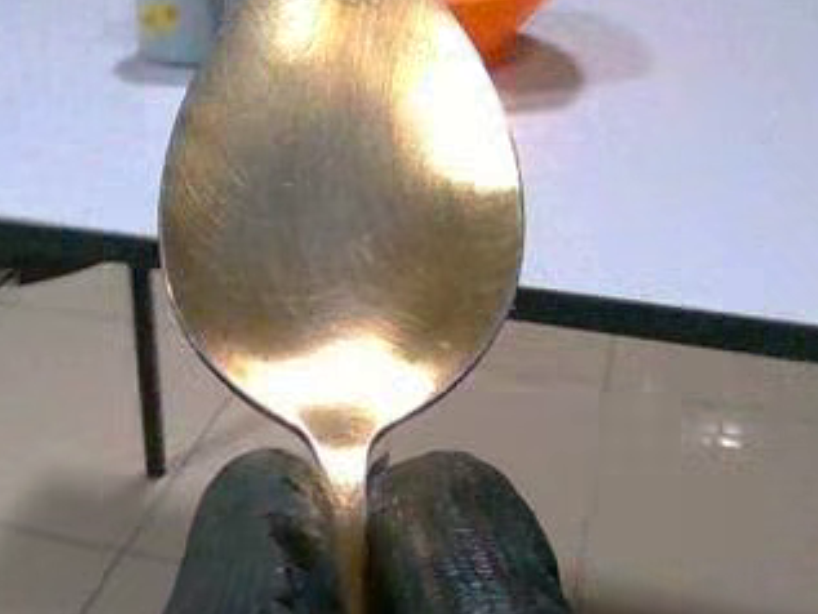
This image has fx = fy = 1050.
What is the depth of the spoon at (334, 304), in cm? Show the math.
Actual span ≈ 3.7 cm
Endpoints: (162, 242), (477, 356)
Span in the image = √((477 − 162)² + (356 − 242)²) = 335 px
Depth = focal length × actual span / span in the image = 1050 × 3.7 / 335 = 11.6 cm
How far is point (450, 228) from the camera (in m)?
0.113
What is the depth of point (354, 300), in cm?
11.4
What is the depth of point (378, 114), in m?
0.116
